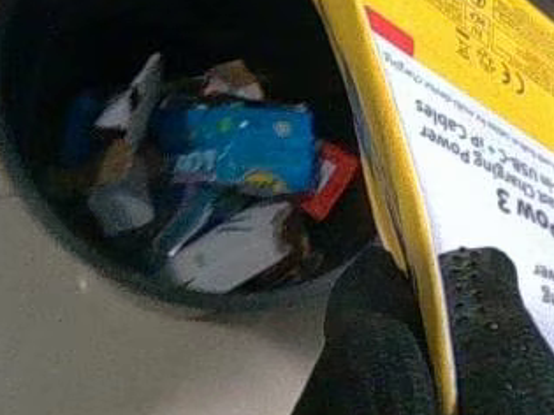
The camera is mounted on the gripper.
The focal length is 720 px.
How far into the scene is the bin at (25, 46), counting from the camera?
44.1 cm.

What distance separates pixel (262, 266) from the camera?
53.5 cm.

What's the camera's distance to pixel (428, 153)?
10.8 cm.

Checking: how far is pixel (544, 240) from my camera right now?
12.2 cm.

Measure how far pixel (111, 231) and the bin at (25, 46) are from each other.
14.0 cm.

